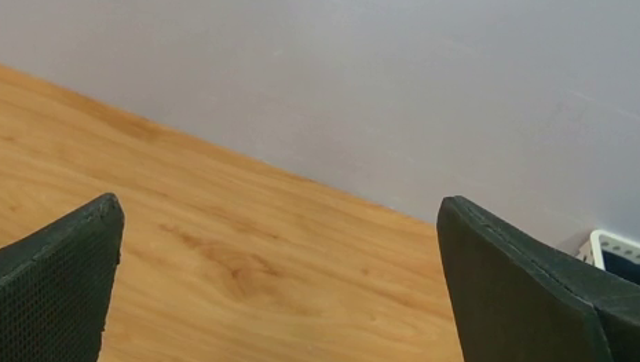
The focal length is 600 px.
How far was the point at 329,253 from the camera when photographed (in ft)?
2.13

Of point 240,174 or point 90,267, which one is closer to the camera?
point 90,267

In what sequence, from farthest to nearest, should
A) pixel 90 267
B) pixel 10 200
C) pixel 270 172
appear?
pixel 270 172, pixel 10 200, pixel 90 267

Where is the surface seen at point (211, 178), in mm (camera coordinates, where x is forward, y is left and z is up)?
(657, 121, 4)

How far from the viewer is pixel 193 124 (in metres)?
0.67

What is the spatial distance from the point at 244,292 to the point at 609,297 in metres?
0.52

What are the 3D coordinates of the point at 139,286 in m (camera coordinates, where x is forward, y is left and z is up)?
(0.552, 0.168, -0.098)

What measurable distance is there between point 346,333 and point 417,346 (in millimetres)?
77

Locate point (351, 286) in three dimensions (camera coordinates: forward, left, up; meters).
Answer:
(0.633, -0.032, -0.109)

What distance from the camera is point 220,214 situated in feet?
2.08

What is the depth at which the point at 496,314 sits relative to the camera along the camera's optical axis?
117 mm

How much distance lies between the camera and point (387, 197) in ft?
2.33

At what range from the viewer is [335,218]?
682 millimetres

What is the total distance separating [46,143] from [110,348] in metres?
0.23

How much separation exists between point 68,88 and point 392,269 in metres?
0.42

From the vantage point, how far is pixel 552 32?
0.53 meters

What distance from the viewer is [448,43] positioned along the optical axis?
1.813 feet

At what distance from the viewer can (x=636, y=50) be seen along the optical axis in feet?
1.74

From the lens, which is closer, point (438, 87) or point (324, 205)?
point (438, 87)

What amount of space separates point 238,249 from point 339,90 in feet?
0.64

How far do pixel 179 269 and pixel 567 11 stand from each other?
0.42 metres

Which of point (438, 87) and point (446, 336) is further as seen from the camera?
point (446, 336)

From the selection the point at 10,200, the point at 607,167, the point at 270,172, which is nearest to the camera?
the point at 10,200
